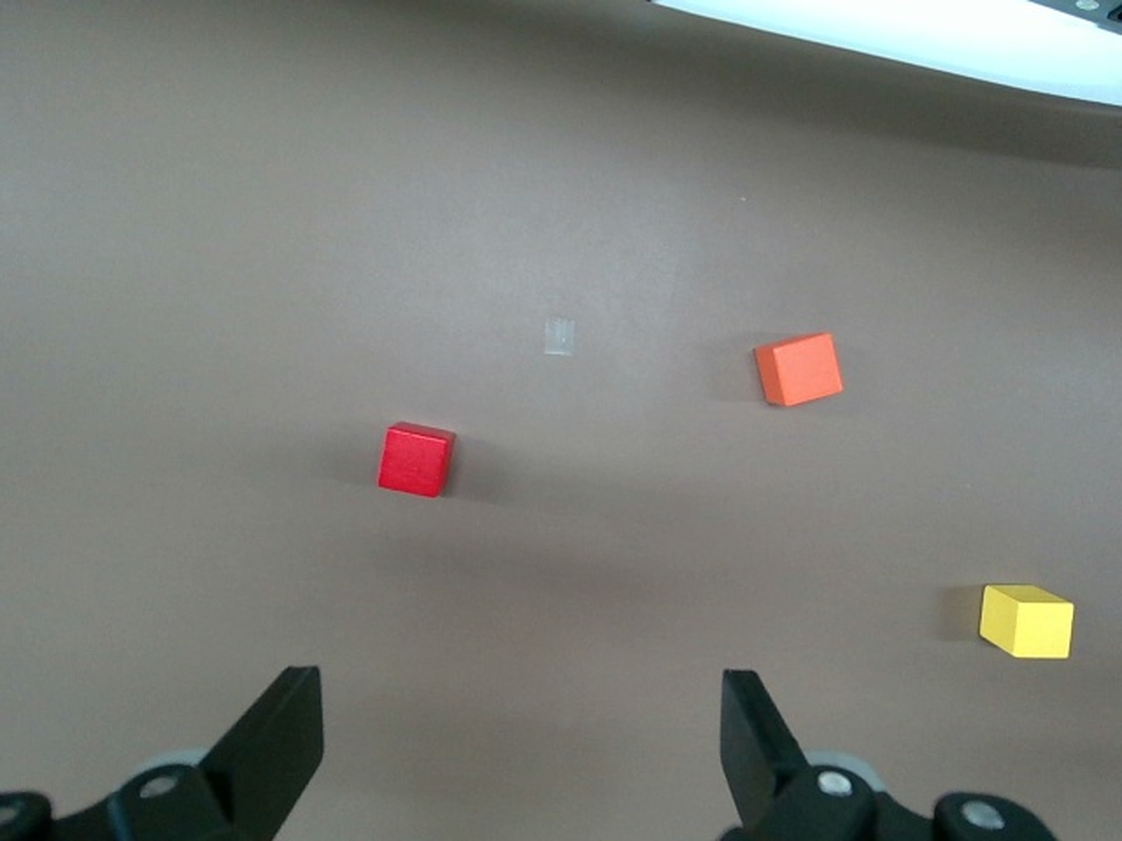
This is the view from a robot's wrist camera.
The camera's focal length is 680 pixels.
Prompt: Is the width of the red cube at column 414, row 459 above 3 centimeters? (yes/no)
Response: Yes

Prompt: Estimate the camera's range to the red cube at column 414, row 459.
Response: 542 millimeters

